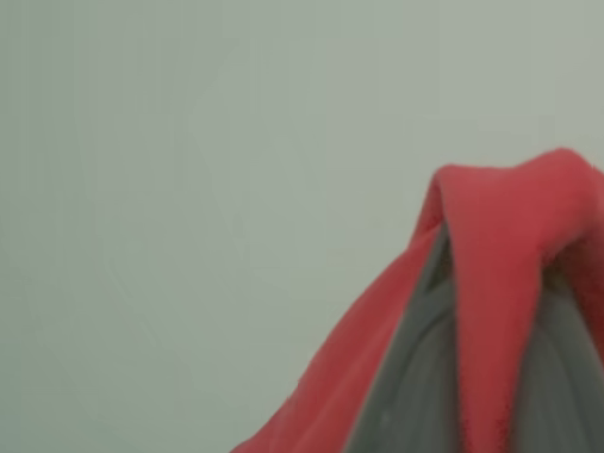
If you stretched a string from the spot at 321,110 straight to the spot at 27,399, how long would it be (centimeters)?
42.1 centimeters
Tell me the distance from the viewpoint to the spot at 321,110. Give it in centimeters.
46.9 centimeters
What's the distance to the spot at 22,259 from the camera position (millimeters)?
623 millimeters
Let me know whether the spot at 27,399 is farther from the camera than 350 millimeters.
yes
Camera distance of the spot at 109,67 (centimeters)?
53.7 centimeters
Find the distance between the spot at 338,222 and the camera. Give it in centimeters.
48.5 centimeters
